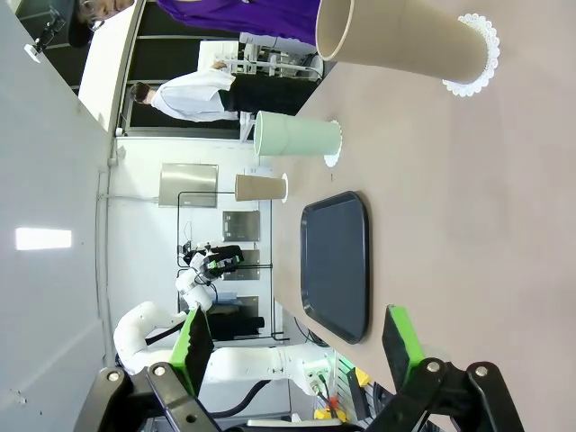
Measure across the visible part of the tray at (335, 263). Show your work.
Actual size ≈ 26.3 cm
Edges: (336, 195), (336, 335)
Apparent size = 335 - 195 = 140 px
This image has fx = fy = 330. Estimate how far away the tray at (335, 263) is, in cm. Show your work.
Distance from the camera = focal length * actual size / apparent size = 330 * 26.3 / 140 = 62.0 cm
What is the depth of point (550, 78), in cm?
18.8
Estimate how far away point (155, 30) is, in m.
4.28
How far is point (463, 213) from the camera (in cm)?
30.8
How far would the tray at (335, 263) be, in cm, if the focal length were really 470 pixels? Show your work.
Distance from the camera = focal length * actual size / apparent size = 470 * 26.3 / 140 = 88.3 cm
